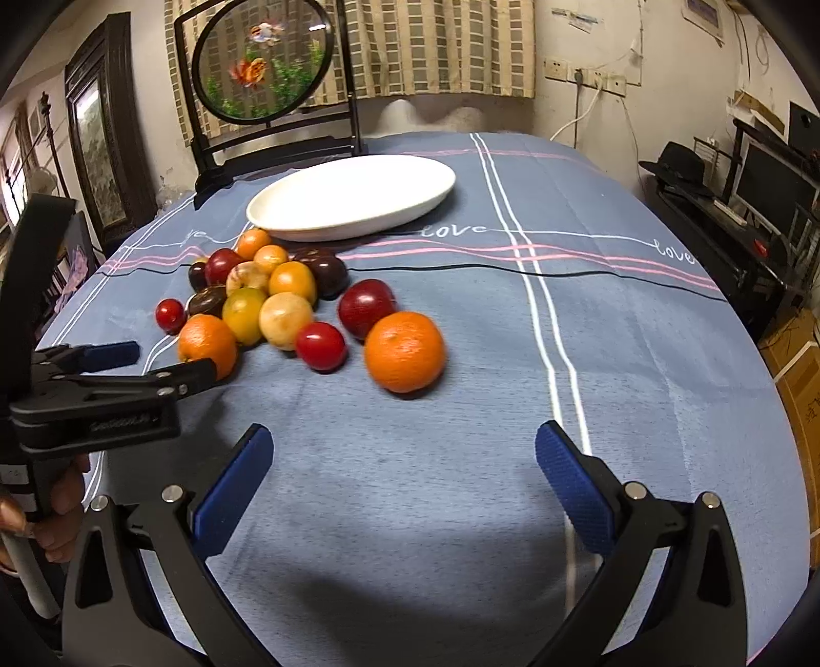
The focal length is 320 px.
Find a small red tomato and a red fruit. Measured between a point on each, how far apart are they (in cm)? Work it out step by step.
Small red tomato: pixel (320, 344), depth ~ 17.7 cm
Red fruit: pixel (368, 302), depth ~ 18.6 cm
Offset in the image plane ~ 3.6 cm
Depth offset = 18.6 - 17.7 = 0.9 cm
Total distance = sqrt(offset in the image plane**2 + depth offset**2) = sqrt(3.6**2 + 0.9**2) = 3.7 cm
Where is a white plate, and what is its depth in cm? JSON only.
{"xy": [363, 195], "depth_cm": 37.6}
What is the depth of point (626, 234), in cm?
26.1
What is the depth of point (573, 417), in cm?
14.5
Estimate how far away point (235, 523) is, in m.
0.069
